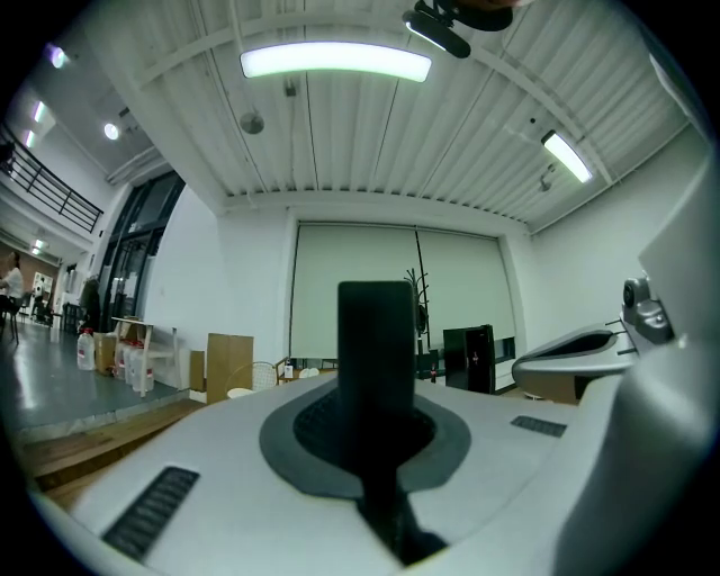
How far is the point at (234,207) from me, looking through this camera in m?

About 2.02 m

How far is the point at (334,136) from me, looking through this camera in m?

About 1.43 m

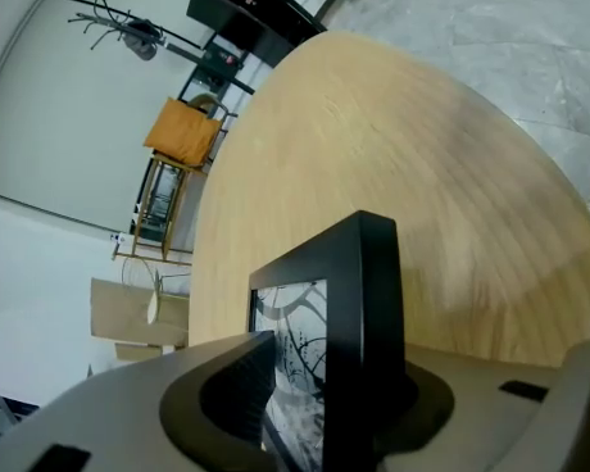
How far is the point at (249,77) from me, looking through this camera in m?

About 1.43 m

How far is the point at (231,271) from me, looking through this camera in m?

About 0.26 m

